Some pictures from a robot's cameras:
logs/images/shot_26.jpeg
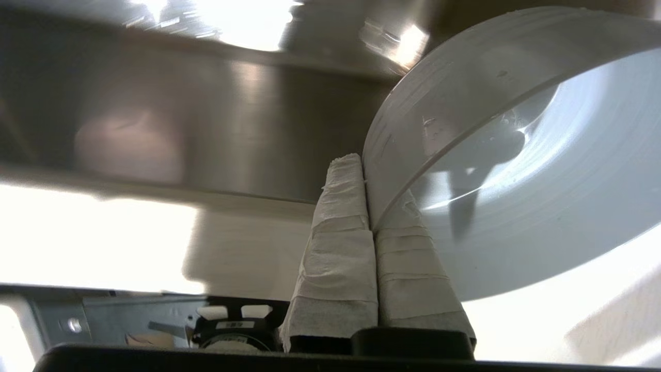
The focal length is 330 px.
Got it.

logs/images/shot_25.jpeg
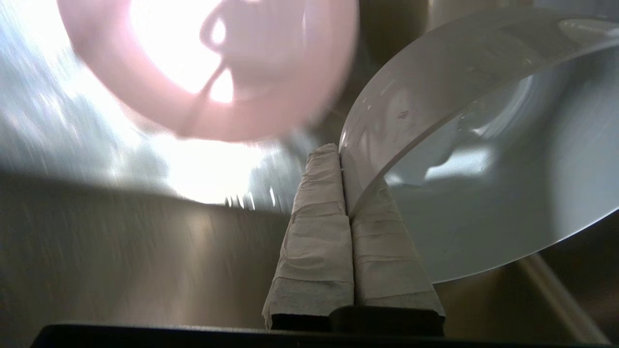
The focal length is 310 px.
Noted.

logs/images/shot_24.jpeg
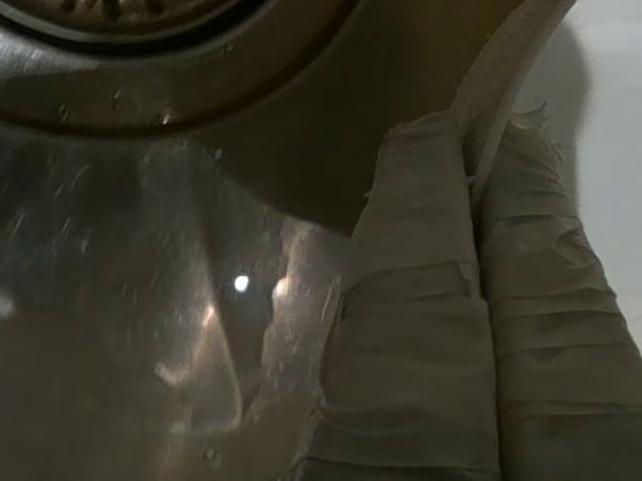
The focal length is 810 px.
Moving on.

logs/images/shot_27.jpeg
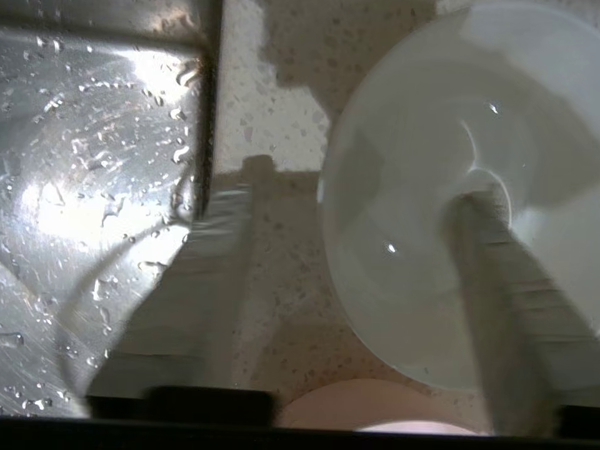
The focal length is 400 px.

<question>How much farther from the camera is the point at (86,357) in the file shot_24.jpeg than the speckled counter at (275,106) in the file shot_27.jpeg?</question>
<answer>40 mm</answer>
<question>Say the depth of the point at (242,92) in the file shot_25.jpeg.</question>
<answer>186 mm</answer>
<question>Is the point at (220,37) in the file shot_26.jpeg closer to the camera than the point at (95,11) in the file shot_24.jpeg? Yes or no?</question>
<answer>no</answer>
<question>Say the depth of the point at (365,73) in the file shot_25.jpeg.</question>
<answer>193 mm</answer>
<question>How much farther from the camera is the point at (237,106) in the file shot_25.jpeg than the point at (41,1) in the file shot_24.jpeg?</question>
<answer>34 mm</answer>
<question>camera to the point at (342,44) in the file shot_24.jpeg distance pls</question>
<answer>180 mm</answer>
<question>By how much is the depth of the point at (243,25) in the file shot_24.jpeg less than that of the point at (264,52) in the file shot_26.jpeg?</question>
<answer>175 mm</answer>
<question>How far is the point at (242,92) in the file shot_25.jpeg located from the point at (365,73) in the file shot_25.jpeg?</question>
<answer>76 mm</answer>
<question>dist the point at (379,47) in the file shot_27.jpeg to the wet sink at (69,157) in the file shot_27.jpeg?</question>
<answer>283 mm</answer>
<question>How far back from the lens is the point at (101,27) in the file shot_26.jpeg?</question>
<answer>310 mm</answer>
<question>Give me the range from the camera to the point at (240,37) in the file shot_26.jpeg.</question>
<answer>331 mm</answer>
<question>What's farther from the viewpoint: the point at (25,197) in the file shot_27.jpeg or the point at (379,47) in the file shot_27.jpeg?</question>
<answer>the point at (25,197) in the file shot_27.jpeg</answer>
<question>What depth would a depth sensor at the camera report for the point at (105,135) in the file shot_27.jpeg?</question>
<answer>331 mm</answer>
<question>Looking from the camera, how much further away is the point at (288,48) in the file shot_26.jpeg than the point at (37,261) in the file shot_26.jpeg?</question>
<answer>120 mm</answer>
